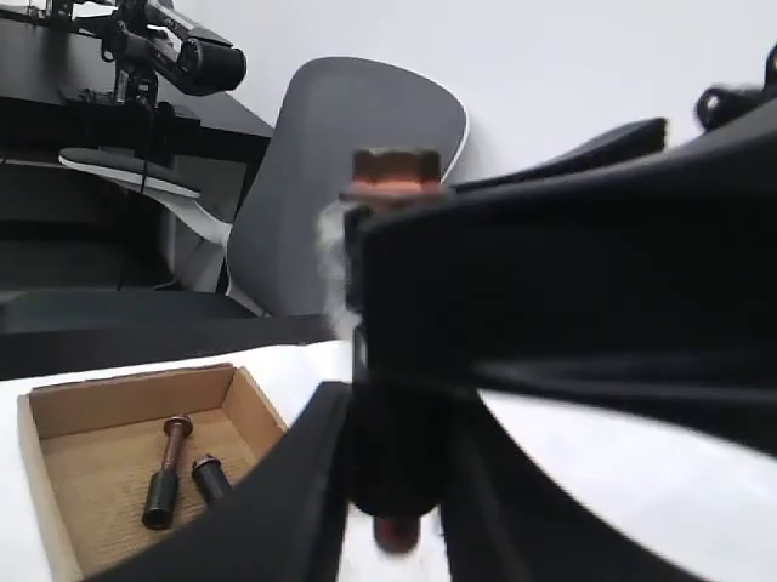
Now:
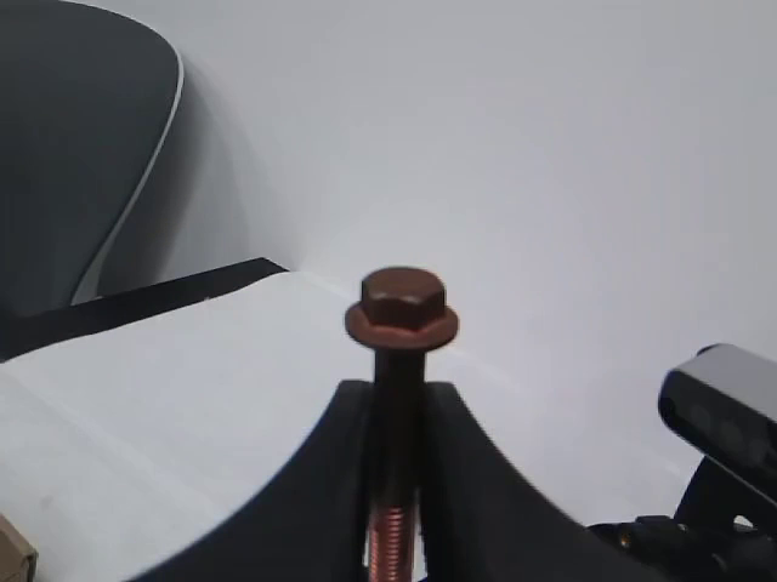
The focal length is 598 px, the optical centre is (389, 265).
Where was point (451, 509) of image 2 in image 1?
on the gripper
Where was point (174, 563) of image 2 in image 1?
on the gripper
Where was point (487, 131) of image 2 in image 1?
out of view
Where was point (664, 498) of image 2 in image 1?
out of view
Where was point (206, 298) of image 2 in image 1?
hidden
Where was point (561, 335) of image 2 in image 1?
out of view
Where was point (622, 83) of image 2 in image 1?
out of view
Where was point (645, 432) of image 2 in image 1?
out of view
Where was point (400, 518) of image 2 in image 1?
moved
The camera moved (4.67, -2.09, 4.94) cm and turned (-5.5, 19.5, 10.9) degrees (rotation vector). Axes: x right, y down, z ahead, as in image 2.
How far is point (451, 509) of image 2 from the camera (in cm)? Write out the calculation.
In image 1: it moves with the camera, so can't triangulate
Depth by eye: about 7.7 cm
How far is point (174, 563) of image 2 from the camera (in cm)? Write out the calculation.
In image 1: it moves with the camera, so can't triangulate
Depth by eye: about 6.1 cm
